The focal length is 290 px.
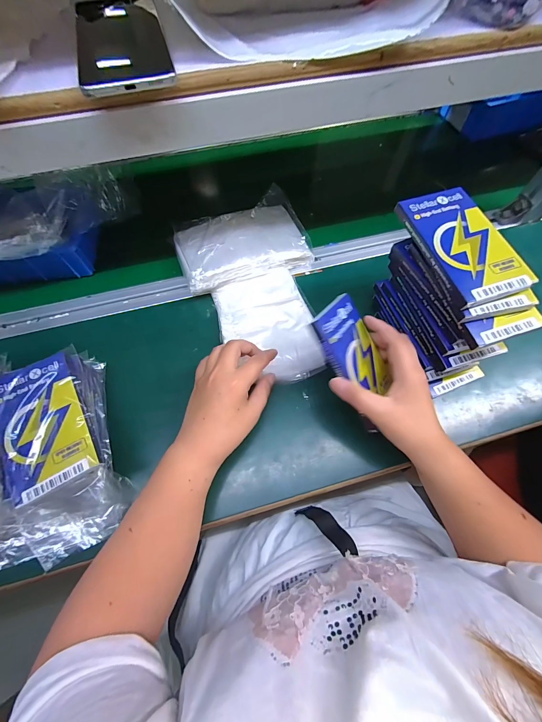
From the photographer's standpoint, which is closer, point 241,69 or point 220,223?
point 241,69

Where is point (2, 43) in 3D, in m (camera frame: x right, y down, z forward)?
(-0.220, -0.260, 0.241)

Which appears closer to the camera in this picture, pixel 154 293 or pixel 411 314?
pixel 411 314

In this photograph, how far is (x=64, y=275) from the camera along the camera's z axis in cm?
44.5

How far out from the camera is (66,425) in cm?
28.9

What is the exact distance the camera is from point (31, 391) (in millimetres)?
300

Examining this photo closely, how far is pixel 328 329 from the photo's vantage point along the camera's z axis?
0.960 feet

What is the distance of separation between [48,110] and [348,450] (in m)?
0.43

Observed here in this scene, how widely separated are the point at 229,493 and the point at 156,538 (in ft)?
0.29

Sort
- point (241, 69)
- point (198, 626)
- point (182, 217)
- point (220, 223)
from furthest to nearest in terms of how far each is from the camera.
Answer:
point (182, 217) → point (220, 223) → point (198, 626) → point (241, 69)

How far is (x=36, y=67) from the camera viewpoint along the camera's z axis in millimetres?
252

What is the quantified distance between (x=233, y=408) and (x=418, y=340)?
238mm

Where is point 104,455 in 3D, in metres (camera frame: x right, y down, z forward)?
(-0.172, 0.098, 0.304)

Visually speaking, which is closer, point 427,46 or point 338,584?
point 338,584

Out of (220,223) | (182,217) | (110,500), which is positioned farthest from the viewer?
(182,217)

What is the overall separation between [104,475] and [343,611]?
0.25 metres

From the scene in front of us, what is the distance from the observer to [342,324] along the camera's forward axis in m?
0.31

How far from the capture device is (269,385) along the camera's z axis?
1.113ft

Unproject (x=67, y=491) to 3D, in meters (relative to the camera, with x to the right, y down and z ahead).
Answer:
(-0.189, 0.121, 0.274)

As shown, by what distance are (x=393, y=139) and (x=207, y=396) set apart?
804mm

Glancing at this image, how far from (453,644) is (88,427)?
0.33 metres

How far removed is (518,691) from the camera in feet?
0.49

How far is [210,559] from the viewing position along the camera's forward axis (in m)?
0.40
